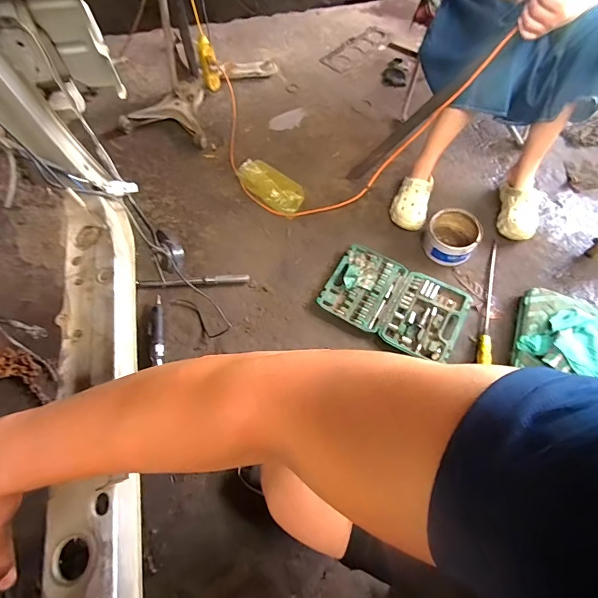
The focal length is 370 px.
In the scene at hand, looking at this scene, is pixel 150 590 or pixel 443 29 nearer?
pixel 150 590

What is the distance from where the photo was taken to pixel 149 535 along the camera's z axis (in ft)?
2.708

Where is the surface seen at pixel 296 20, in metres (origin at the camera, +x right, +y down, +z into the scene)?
(-0.011, -1.314, 1.742)

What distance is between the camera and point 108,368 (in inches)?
19.18

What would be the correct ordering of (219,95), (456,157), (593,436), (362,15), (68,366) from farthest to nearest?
(362,15) → (219,95) → (456,157) → (68,366) → (593,436)

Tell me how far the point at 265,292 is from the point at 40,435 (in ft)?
2.774

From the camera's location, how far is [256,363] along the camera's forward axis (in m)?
0.249

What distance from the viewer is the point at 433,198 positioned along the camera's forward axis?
52.20 inches

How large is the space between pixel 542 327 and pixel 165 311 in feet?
3.422

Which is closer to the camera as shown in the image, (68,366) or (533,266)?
(68,366)

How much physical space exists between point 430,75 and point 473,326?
73.5 centimetres

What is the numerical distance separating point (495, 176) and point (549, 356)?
68.5 cm

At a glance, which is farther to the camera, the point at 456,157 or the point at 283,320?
the point at 456,157

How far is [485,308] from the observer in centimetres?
108.8

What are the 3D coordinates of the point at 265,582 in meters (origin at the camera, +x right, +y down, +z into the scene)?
(-0.073, 0.611, 0.795)

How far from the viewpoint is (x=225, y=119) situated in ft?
4.964

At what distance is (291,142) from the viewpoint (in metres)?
1.407

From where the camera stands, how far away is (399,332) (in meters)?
1.036

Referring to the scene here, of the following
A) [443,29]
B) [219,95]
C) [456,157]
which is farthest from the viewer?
[219,95]

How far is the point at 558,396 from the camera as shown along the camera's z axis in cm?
16.9

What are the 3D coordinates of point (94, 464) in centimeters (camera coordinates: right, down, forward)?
(-15.7, 12.7, 28.4)

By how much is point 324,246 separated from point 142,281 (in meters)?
0.562

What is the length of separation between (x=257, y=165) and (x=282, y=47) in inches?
31.67
